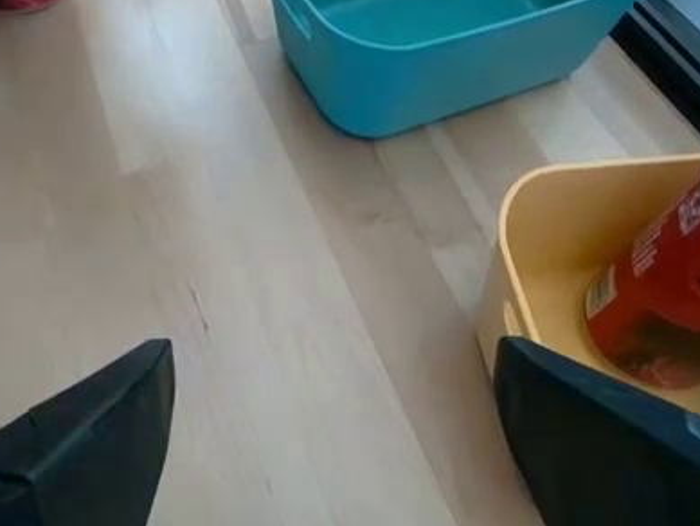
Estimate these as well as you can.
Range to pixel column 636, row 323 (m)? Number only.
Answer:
0.260
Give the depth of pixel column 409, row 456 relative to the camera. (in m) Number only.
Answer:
0.257
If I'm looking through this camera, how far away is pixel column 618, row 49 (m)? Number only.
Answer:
0.404
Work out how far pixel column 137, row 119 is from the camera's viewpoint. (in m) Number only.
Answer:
0.339
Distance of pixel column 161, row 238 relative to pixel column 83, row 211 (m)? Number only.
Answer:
0.047
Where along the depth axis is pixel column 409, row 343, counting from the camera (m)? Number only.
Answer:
0.283
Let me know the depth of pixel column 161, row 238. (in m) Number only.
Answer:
0.298
